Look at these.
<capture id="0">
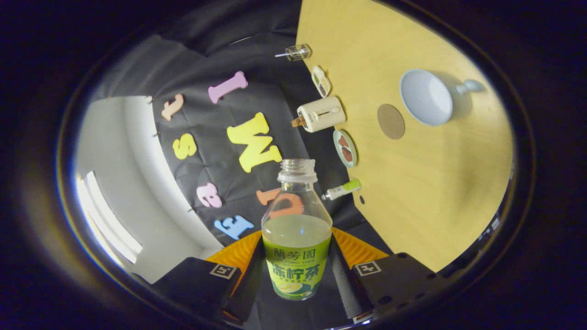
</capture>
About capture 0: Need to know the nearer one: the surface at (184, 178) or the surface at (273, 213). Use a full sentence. Of the surface at (184, 178) and the surface at (273, 213), the one in front from the camera's view is the surface at (273, 213).
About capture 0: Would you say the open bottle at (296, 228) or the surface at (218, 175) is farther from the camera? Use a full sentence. Measured from the camera, the farther of the open bottle at (296, 228) and the surface at (218, 175) is the surface at (218, 175).
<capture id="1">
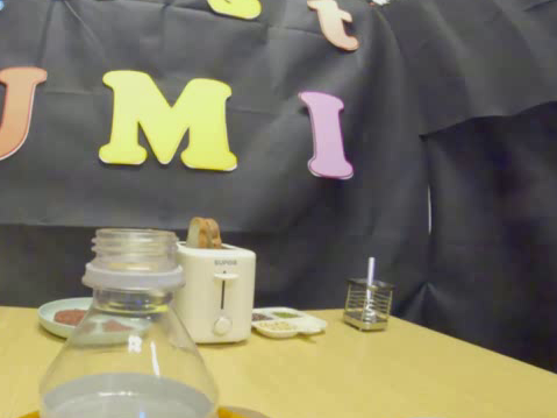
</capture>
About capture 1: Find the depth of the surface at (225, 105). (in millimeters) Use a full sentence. The estimated depth of the surface at (225, 105) from the camera is 964 mm.
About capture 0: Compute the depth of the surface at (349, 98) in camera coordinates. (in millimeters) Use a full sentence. The range from the camera to the surface at (349, 98) is 489 mm.
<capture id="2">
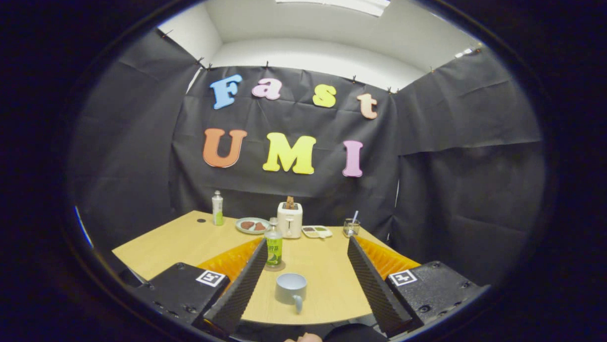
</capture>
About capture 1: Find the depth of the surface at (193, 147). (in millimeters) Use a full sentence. Along the camera's viewing axis, the surface at (193, 147) is 901 mm out.
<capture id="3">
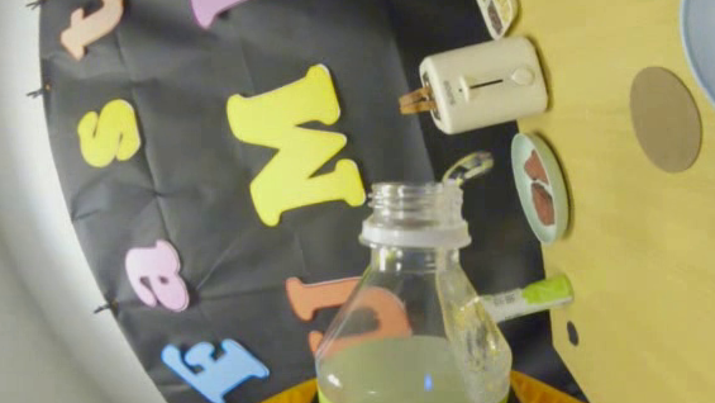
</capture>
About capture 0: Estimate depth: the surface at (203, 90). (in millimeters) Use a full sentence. The estimated depth of the surface at (203, 90) from the camera is 740 mm.
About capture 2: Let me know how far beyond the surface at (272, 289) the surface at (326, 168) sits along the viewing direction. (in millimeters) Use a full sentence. Behind the surface at (272, 289), at a greater camera distance, sits the surface at (326, 168), by 799 mm.
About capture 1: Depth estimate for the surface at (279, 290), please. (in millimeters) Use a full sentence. The range from the camera to the surface at (279, 290) is 972 mm.
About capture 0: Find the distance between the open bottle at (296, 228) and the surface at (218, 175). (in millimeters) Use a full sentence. Going straight from the open bottle at (296, 228) to the surface at (218, 175) covers 1021 mm.
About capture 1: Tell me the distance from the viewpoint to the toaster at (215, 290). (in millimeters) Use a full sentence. From the lens, the toaster at (215, 290) is about 545 mm away.
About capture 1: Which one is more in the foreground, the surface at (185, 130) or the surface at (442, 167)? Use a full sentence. When the surface at (185, 130) and the surface at (442, 167) are compared by distance to the camera, the closer is the surface at (185, 130).
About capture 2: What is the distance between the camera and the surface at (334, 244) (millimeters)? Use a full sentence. Relative to the camera, the surface at (334, 244) sits at a depth of 696 mm.
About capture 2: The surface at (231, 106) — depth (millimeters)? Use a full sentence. The surface at (231, 106) lies at roughly 1015 mm from the camera.
